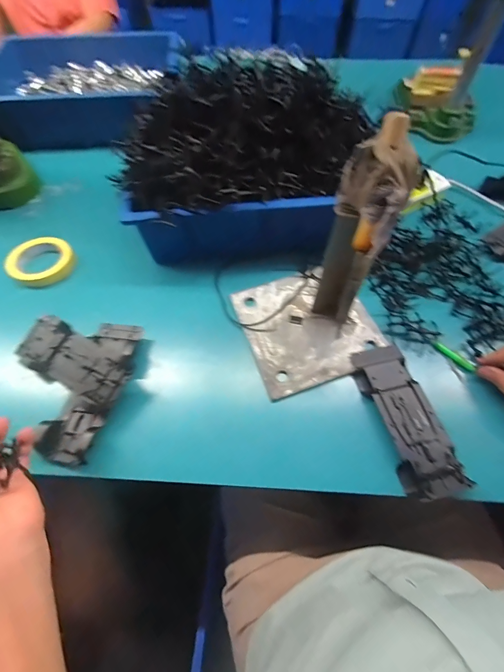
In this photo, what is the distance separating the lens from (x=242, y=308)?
497 millimetres

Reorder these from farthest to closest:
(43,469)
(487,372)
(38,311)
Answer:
(38,311), (487,372), (43,469)

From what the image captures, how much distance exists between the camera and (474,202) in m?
0.621

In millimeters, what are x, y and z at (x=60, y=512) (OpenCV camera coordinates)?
(-444, 410, 707)

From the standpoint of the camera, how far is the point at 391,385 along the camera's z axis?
0.417 meters

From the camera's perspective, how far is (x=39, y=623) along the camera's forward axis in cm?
24.2

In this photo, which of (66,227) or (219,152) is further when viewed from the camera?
(66,227)

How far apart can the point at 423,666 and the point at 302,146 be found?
1.979 feet

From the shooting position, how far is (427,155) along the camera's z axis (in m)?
0.773

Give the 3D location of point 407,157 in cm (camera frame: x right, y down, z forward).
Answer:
(13.7, -15.7, 26.8)

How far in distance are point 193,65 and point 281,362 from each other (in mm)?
430

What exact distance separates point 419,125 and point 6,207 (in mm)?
955

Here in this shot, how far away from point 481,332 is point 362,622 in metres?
0.417

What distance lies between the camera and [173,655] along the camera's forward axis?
0.654 m

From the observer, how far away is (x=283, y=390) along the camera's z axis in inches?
16.67

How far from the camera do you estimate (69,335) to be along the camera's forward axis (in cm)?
44.6

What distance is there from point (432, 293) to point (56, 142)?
35.23 inches

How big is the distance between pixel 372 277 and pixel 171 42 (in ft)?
2.608

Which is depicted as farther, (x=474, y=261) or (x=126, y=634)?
(x=126, y=634)

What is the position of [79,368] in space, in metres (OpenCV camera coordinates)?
(-0.235, 0.044, 0.414)

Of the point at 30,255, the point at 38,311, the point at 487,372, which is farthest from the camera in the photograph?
the point at 38,311

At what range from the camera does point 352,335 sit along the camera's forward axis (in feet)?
1.538

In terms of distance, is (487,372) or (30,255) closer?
(487,372)
